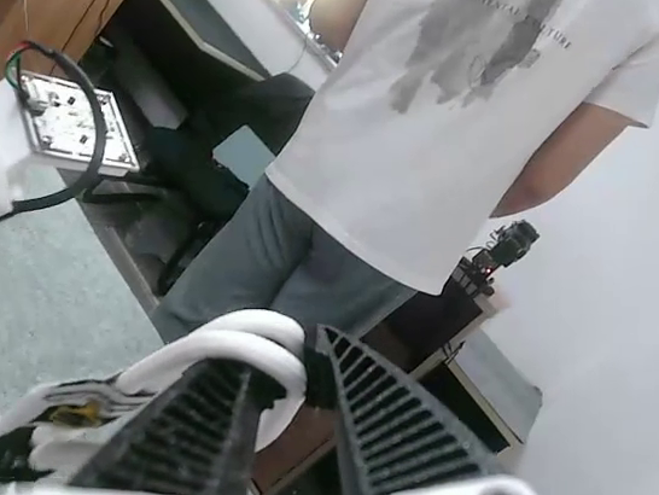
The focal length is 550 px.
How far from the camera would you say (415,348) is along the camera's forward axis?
1508 mm

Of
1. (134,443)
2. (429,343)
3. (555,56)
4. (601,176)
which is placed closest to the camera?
(134,443)

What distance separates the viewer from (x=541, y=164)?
79.5cm

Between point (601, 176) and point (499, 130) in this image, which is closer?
point (499, 130)

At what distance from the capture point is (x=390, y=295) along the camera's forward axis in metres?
0.89

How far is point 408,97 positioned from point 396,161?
93 mm

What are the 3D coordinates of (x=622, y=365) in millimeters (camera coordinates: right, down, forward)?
(938, 377, 1759)

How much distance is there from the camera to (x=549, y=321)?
1.90 meters

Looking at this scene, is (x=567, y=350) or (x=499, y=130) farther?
(x=567, y=350)

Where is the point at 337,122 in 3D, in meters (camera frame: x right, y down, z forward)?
(0.012, -0.194, 0.848)

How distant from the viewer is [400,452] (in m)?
0.09

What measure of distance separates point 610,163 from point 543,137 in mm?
1294

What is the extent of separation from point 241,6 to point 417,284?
2008mm

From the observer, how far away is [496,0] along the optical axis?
0.72 meters

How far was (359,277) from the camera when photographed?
0.88m

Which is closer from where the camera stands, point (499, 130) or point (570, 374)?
point (499, 130)

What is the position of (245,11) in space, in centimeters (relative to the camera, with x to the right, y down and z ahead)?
(-37.1, -104.6, 243.3)

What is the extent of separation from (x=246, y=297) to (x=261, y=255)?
82 millimetres

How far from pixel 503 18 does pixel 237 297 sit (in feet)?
1.99

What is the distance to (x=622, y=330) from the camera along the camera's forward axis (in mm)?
1790

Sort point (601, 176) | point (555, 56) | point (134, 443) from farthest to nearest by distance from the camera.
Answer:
point (601, 176) → point (555, 56) → point (134, 443)

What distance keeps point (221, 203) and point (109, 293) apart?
3.823ft

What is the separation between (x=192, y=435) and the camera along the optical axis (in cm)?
9.5
